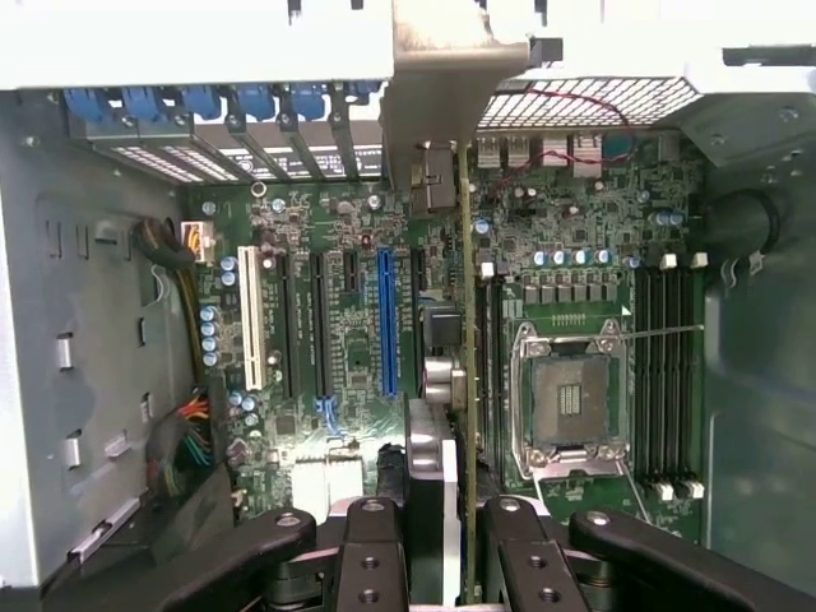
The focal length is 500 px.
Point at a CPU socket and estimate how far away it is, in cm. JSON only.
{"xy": [568, 379], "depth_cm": 32.1}
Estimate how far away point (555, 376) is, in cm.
32.1
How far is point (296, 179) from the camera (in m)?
0.294
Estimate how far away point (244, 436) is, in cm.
31.3
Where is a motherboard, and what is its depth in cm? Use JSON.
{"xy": [333, 287], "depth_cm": 31.0}
